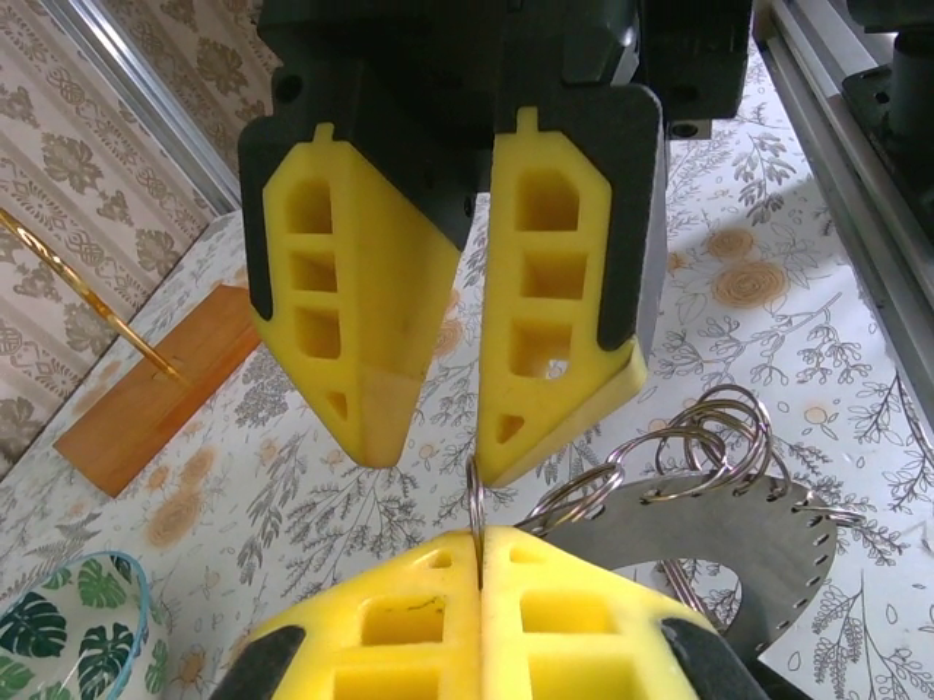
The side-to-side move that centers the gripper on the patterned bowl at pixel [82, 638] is 22.1 centimetres left.
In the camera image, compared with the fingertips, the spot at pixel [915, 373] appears higher.
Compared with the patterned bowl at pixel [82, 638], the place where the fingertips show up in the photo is higher.
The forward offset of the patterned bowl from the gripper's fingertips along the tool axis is 14.3 centimetres.
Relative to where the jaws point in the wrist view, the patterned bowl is 21.1 centimetres down.
